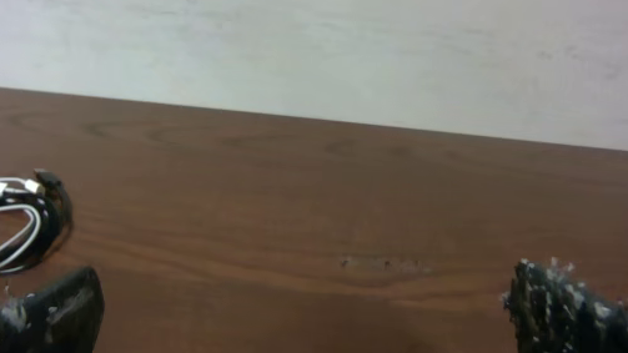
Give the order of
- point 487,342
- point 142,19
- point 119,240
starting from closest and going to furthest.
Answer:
point 487,342 < point 119,240 < point 142,19

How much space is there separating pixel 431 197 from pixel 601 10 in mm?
347

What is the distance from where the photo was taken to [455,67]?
577mm

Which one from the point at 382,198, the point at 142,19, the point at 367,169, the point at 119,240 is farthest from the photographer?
the point at 142,19

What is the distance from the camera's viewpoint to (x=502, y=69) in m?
0.57

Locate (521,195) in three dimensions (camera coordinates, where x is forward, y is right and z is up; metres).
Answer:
(0.489, 0.245, -0.022)

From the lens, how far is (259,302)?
1.038 feet

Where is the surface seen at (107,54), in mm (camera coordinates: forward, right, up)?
(591, -311, 185)

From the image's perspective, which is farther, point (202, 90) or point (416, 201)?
point (202, 90)

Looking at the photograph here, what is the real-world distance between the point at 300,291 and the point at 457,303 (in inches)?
5.05

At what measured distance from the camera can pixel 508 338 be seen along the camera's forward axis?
0.31m

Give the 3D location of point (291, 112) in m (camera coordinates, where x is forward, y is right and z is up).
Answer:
(0.623, -0.035, 0.098)

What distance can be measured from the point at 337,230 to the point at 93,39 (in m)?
0.47

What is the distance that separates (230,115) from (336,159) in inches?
7.52

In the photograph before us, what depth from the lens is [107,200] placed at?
407 millimetres

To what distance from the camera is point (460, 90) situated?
59.3 centimetres

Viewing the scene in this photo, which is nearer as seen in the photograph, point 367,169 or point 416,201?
point 416,201

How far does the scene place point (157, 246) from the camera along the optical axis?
35.8 centimetres

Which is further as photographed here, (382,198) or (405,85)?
(405,85)

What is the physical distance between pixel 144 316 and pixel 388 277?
19.8 cm

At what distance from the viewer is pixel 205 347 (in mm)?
278

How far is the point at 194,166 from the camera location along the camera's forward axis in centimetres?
47.7

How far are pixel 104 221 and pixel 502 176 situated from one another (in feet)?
1.53
